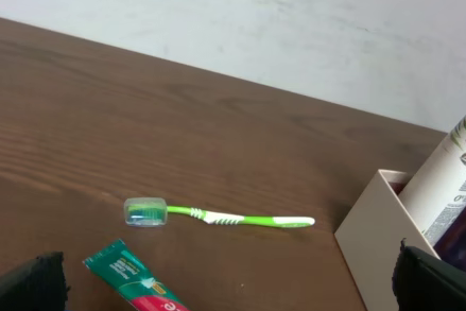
If the red-green toothpaste tube were nudged away from the picture's centre line, which way would it travel, right or left? Return JSON.
Answer: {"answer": "left"}
To bring the red-green toothpaste tube and the gripper together by moving only the red-green toothpaste tube, which way should it go in the camera view: left or right? Return JSON.
Answer: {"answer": "right"}
